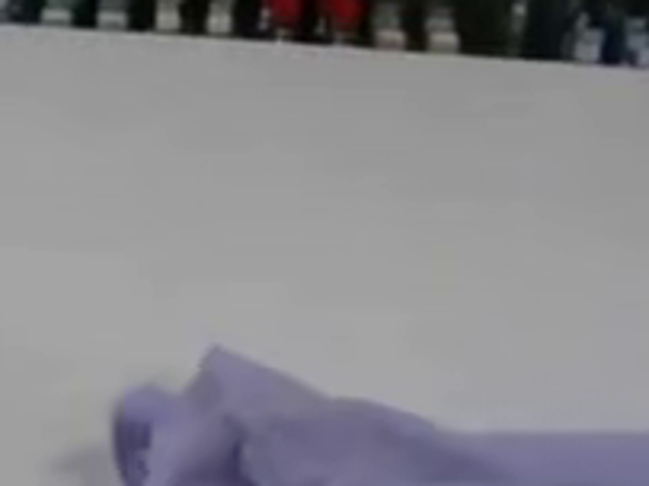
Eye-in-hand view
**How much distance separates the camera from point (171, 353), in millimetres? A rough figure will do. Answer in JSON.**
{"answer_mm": 329}

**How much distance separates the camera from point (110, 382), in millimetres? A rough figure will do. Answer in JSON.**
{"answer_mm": 313}

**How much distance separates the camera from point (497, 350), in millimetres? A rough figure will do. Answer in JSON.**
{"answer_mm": 348}

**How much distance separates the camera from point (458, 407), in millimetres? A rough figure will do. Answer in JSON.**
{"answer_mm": 317}

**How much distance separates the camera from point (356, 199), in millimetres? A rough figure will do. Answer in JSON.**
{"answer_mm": 435}

